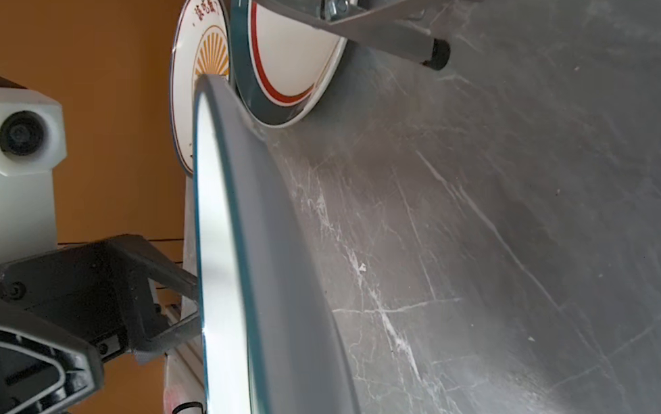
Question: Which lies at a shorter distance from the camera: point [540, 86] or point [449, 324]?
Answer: Point [540, 86].

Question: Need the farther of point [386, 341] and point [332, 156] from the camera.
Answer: Point [332, 156].

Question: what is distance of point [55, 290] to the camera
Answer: 0.230 m.

